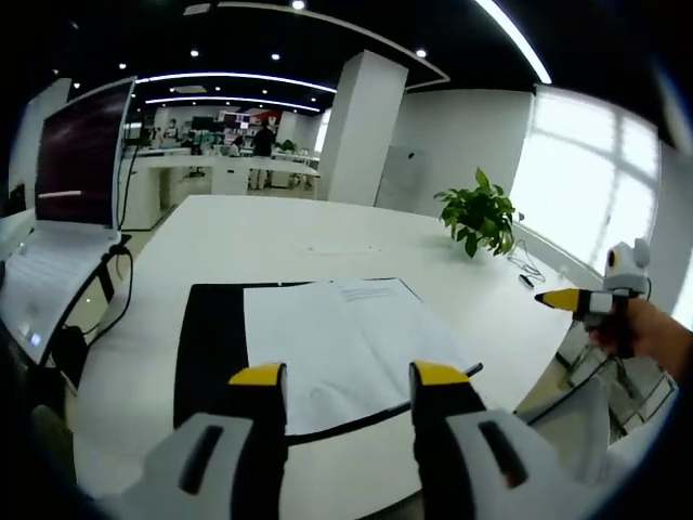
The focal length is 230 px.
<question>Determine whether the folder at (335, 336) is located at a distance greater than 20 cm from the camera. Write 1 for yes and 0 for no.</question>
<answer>1</answer>
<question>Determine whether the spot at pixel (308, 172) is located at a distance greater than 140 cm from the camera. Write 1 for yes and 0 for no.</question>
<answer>1</answer>
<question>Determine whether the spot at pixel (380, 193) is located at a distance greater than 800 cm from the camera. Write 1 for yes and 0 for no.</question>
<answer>0</answer>
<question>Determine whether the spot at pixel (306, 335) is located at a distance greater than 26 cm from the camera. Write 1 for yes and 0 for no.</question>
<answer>1</answer>
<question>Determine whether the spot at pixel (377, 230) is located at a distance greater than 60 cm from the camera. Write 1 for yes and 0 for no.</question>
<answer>1</answer>
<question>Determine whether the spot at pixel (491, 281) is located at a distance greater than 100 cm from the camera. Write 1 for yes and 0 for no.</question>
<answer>0</answer>
